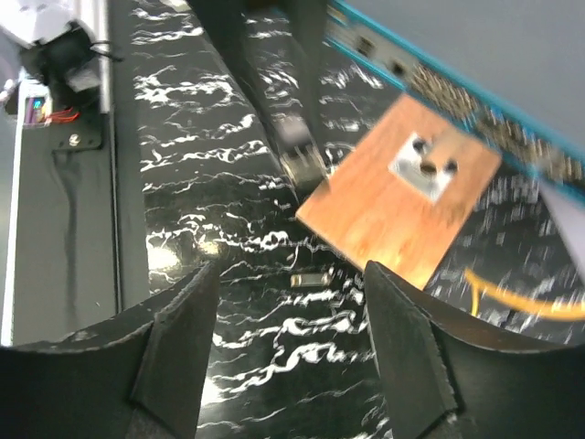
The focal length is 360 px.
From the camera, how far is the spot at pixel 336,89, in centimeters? 67.7 centimeters.
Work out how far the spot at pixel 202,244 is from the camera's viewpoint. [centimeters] 52.1 centimeters.
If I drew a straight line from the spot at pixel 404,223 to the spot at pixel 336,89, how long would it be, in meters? 0.290 meters.
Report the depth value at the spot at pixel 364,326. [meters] 0.515 meters.
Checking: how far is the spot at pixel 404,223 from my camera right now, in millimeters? 577 millimeters.
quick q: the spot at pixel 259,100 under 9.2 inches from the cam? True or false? True.
